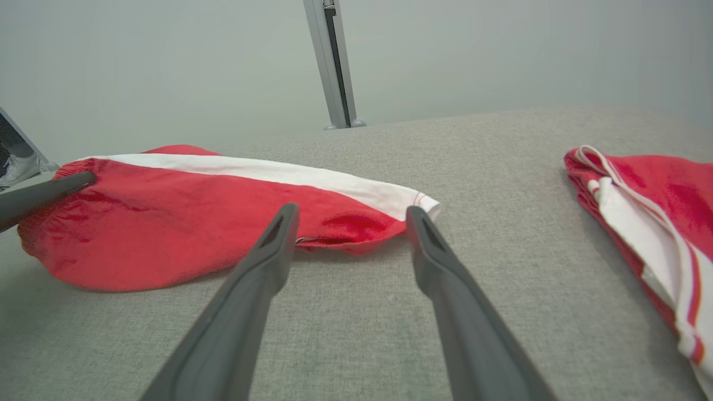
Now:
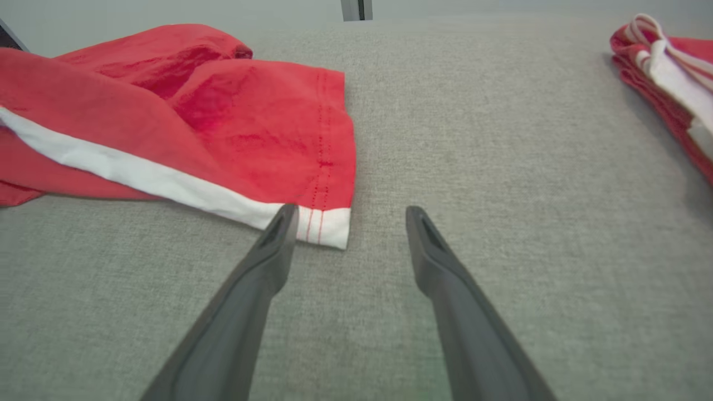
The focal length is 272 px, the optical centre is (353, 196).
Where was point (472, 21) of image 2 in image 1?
[439, 135]
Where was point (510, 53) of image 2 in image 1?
[474, 174]
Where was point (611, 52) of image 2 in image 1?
[567, 170]
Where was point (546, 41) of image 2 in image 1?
[506, 157]
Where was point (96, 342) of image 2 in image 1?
out of view
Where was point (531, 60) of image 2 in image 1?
[493, 184]
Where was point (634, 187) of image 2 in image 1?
[598, 342]
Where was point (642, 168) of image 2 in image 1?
[604, 316]
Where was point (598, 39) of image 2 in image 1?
[555, 151]
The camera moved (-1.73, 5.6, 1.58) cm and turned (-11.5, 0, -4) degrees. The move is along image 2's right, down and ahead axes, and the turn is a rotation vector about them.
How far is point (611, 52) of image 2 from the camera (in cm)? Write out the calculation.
Match in image 1: (567, 170)
Lens distortion: too large to triangulate
Depth ≈ 20.2 cm
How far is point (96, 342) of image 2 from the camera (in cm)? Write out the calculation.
Match in image 1: out of view, so can't triangulate
Depth ≈ 10.9 cm
